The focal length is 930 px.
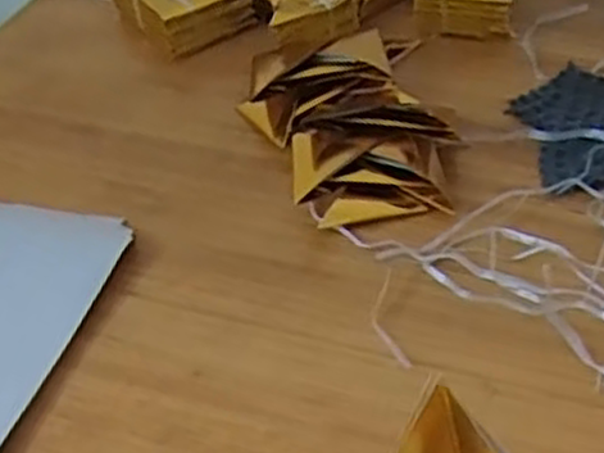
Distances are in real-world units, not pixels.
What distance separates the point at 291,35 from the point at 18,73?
0.212 metres

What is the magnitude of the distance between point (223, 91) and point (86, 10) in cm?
15.0

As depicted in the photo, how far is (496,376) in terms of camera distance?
1.637 feet

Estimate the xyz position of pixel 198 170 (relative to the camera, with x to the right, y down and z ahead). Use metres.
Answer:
(-0.070, -0.038, 0.648)

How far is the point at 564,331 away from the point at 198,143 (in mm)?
295

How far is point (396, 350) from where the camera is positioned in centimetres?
51.9

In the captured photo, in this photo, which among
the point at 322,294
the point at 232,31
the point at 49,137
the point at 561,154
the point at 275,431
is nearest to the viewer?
the point at 275,431

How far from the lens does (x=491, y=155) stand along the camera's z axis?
0.627m

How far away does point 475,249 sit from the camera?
0.562 m

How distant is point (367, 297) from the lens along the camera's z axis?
55.0 centimetres

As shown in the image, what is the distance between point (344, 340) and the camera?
53.1cm

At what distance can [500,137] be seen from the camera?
0.638m

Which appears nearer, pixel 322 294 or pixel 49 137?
pixel 322 294

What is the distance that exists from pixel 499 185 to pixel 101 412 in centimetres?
28.4

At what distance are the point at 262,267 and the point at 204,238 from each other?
0.047 meters

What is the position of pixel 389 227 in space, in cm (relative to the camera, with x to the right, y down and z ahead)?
(5.5, 0.1, 58.7)

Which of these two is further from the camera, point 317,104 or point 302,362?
point 317,104

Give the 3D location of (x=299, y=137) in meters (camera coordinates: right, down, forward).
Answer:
(-0.001, -0.059, 0.629)

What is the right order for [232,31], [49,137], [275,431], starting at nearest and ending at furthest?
[275,431]
[49,137]
[232,31]

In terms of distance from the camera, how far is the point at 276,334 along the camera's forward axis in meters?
0.543

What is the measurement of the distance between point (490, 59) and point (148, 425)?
38.2cm

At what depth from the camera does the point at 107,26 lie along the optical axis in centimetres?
80.6

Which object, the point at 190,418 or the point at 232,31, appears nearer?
the point at 190,418
